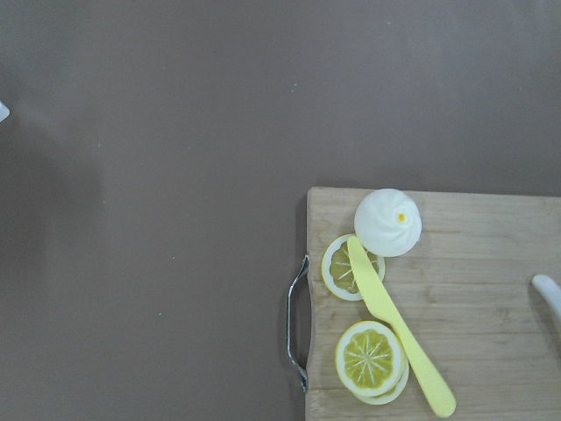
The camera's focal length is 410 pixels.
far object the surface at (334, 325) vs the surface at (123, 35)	The surface at (123, 35).
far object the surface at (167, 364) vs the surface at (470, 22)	The surface at (470, 22).
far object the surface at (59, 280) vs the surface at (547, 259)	The surface at (547, 259).
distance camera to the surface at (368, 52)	440 millimetres.
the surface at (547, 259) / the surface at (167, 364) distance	364 millimetres.
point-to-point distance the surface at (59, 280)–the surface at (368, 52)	375 millimetres.
